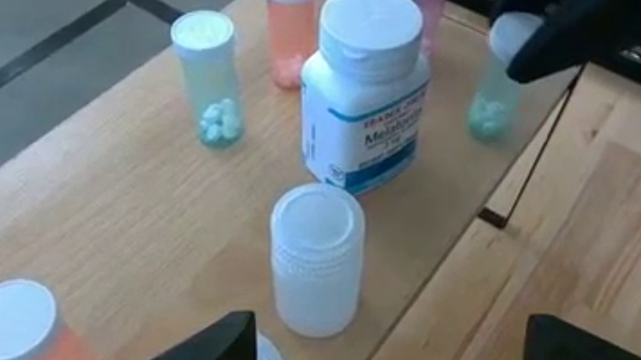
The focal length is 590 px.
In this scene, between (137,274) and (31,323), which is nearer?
(31,323)

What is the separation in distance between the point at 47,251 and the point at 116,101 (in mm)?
93

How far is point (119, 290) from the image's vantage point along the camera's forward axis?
0.809ft

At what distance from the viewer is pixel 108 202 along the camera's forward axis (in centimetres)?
27.6

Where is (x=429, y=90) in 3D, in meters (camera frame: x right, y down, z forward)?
(0.060, -0.048, 0.324)

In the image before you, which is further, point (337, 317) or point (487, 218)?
point (487, 218)

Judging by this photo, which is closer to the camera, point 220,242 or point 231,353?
point 231,353

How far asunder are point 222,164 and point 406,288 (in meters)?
0.110

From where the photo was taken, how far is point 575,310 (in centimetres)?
39.9

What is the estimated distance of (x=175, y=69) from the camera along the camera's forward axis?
0.333 m

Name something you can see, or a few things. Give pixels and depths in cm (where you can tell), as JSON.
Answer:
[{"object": "clear vial", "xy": [314, 254]}, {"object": "blue label", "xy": [388, 141], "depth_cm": 25.8}, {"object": "pink vial", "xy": [31, 344], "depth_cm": 16.7}]

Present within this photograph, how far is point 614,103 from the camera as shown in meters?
0.531

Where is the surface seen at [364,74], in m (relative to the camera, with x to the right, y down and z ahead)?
(0.017, -0.040, 0.227)

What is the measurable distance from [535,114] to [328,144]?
12.9 cm

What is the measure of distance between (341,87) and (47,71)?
1.774m

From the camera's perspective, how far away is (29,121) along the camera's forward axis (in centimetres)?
166.0

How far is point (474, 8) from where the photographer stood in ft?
2.015

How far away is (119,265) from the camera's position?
255mm
